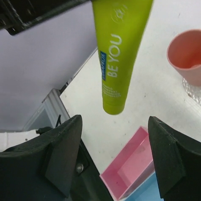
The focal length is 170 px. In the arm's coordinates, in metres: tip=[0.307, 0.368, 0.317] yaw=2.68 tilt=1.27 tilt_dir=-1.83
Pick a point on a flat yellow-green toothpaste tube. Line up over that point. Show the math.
Flat yellow-green toothpaste tube: pixel (116, 53)
Where the gripper would land: (186, 144)
Error right in the picture ≈ 0.015 m, after correcting for the viewing angle (in raw pixels, the point is left of the landing spot)
Error up in the picture ≈ 0.052 m
Picture right, in the arm's axes = (cos(yaw), sin(yaw)) = (cos(2.68), sin(2.68)) = (-0.895, 0.445)
Picture up, in the arm's axes = (-sin(yaw), cos(yaw)) = (-0.445, -0.895)
Move = error right · picture right + error up · picture up = 0.015 · (-0.895, 0.445) + 0.052 · (-0.445, -0.895) = (-0.037, -0.040) m
New position = tip + move = (0.307, 0.368) + (-0.037, -0.040) = (0.270, 0.328) m
Distance to move = √((-0.037)² + (-0.040)²) = 0.054 m
Already lined up (within 0.02 m)? 0.054 ≥ 0.02, so no
